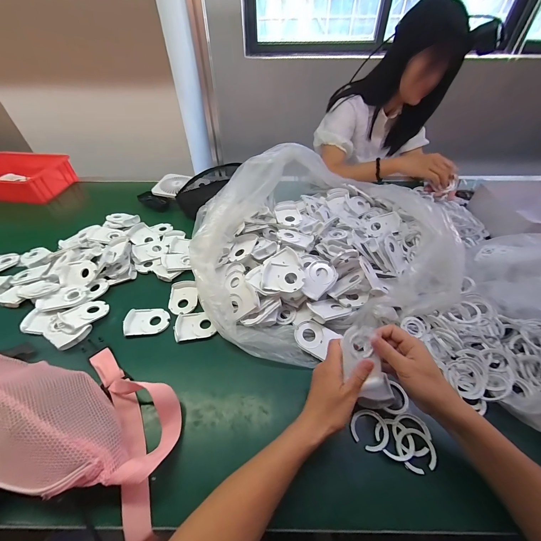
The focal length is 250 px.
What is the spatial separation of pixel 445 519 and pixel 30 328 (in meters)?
0.714

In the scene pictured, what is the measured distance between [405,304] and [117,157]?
1.575 meters

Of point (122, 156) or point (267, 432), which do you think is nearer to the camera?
point (267, 432)

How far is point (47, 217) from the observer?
116.8 cm

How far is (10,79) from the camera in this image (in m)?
1.026

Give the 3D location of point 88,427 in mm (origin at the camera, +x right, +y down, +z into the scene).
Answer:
(-233, 201, 318)

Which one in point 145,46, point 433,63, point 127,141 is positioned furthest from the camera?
point 127,141

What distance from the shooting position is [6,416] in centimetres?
29.5

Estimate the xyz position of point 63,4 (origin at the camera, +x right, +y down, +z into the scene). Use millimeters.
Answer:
(-804, -1032, 965)

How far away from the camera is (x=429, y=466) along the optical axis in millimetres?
325

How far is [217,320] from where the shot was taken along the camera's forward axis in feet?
1.465

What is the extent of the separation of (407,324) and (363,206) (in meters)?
0.373

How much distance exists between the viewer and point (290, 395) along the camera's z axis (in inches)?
15.65

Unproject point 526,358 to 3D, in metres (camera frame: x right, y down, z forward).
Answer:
(0.389, 0.134, 0.377)

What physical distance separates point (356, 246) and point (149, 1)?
1285mm

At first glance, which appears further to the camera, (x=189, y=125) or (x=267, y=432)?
(x=189, y=125)

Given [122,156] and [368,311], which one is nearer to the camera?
[368,311]

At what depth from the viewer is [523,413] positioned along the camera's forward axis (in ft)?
1.134

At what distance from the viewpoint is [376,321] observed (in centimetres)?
44.9

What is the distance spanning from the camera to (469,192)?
778 mm

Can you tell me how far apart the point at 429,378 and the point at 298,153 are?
0.559 metres

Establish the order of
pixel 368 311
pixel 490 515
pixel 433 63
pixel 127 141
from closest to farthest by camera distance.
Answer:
1. pixel 490 515
2. pixel 368 311
3. pixel 433 63
4. pixel 127 141

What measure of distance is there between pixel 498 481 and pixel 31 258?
96.3 cm
